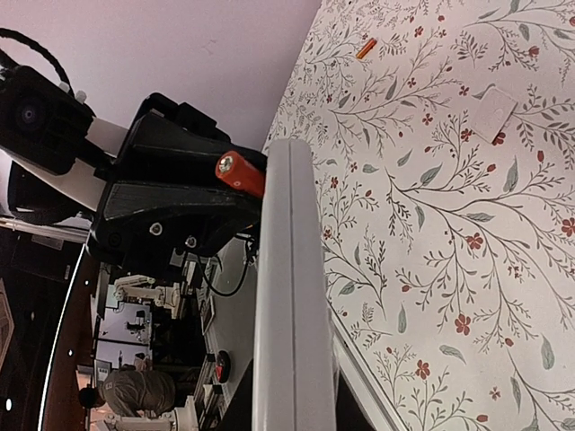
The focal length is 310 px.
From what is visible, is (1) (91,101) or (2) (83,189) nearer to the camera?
(2) (83,189)

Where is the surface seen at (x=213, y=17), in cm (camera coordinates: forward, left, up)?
(59.9, 17.7, 45.9)

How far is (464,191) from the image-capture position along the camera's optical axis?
0.828 feet

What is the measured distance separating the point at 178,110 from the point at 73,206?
4.17 inches

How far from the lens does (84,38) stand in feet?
1.695

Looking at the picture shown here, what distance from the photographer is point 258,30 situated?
64.3cm

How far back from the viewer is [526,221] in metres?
0.194

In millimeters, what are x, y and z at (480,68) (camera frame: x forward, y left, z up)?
(244, -192, 147)

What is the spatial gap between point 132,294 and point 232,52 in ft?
3.966

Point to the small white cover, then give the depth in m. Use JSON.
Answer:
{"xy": [492, 114], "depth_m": 0.226}

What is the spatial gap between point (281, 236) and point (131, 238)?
10.5 cm

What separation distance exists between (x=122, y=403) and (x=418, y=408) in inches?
109.86

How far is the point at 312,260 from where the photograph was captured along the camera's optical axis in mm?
74

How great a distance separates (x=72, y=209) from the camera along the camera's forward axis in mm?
184

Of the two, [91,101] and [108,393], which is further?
[108,393]

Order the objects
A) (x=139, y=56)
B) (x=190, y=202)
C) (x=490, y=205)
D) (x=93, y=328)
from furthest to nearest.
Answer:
(x=93, y=328) → (x=139, y=56) → (x=490, y=205) → (x=190, y=202)

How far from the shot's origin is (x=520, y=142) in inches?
8.02

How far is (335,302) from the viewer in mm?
396
